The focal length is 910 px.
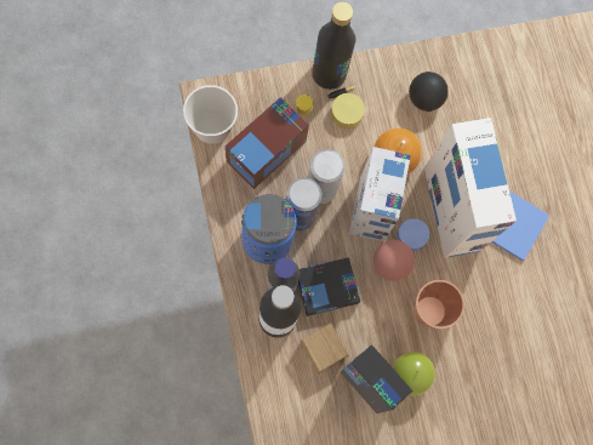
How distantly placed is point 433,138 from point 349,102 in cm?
15.7

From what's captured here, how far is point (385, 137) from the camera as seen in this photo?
4.827 ft

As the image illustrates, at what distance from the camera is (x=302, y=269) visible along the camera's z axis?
1449 millimetres

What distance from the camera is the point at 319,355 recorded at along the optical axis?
4.602 ft

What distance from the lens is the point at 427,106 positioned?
150.8 cm

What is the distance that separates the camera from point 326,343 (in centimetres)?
140.8

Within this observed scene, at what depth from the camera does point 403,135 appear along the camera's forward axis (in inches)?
57.73

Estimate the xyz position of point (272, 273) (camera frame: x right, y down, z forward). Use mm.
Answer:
(-36, 76, 1351)

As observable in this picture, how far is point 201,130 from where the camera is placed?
1.52 m

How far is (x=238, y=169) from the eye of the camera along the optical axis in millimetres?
1484

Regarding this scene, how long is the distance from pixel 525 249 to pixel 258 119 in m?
0.49

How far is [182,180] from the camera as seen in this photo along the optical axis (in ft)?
7.02

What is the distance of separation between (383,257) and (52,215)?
0.97 meters

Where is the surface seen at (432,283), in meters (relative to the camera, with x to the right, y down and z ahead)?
(0.211, 0.094, 1.399)

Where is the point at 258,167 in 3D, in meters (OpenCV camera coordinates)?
(-0.059, -0.086, 1.429)
